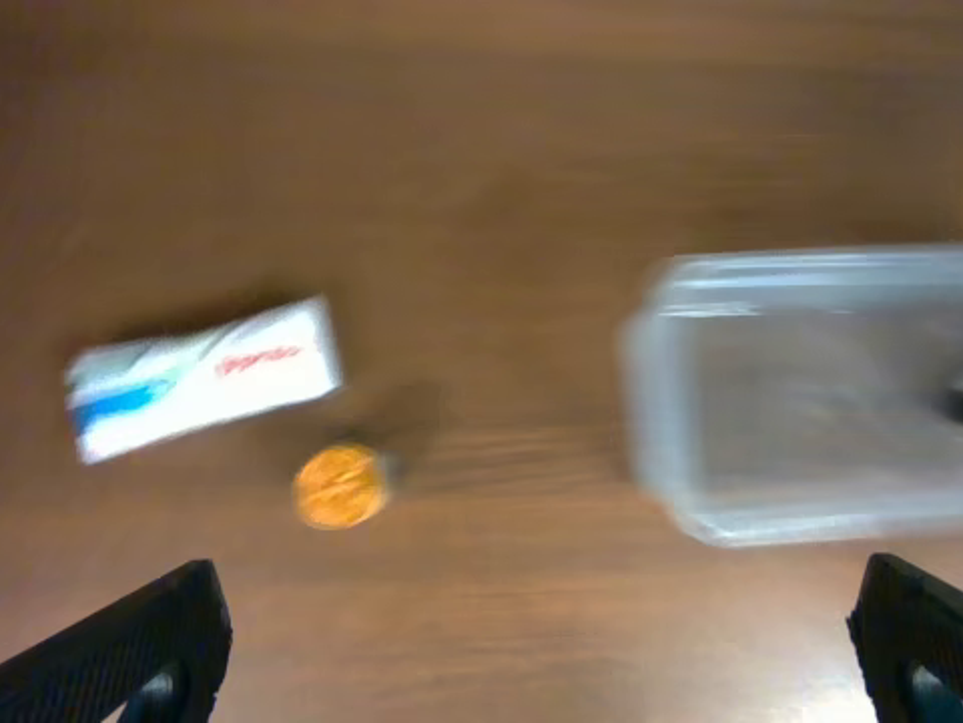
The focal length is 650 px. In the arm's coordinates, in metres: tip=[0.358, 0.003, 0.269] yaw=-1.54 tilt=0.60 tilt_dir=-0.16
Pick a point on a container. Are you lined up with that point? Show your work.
Container: pixel (797, 350)
Where the gripper would land if it went straight down: (480, 483)
Gap right in the picture ≈ 0.195 m
Gap up in the picture ≈ 0.084 m
Picture right, in the arm's axes = (cos(yaw), sin(yaw)) = (cos(-1.54), sin(-1.54)) = (0.031, -1.000)
Picture up, in the arm's axes = (-sin(yaw), cos(yaw)) = (1.000, 0.031)
Move = gap right × picture right + gap up × picture up = 0.195 × (0.031, -1.000) + 0.084 × (1.000, 0.031) = (0.090, -0.192) m
New position = tip + move = (0.358, 0.003) + (0.090, -0.192) = (0.448, -0.189) m
Length of the move = √(0.090² + (-0.192)²) = 0.212 m
Lined up (within 0.02 m)? 0.212 ≥ 0.02, so no
